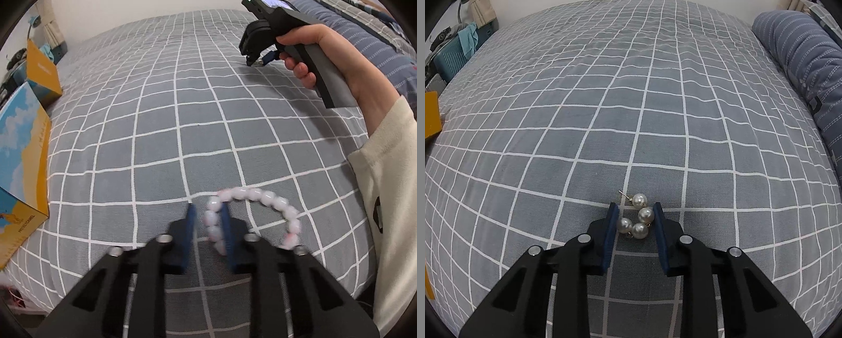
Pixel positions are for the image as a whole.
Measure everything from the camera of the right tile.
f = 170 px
Question: Can you tell how much farther the camera is from the grey checked bedspread near (632,100) than from the spot at pixel (671,137)? (in m)
Answer: 0.028

Question: Can you tell how much farther the camera is from the pearl earring near (647,215) than from the spot at pixel (600,260)? (in m)
Answer: 0.047

Question: Can you tell how much farther the camera is from the spot at pixel (567,53) than from the spot at pixel (704,184)? (in m)
Answer: 0.128

Question: Can you tell how much farther the camera is from the spot at pixel (744,93) than from the spot at pixel (687,128)? (in m)
Answer: 0.044

Question: need distance the grey checked bedspread near (632,100) to the pearl earring near (647,215)
(in m)
Answer: 0.137

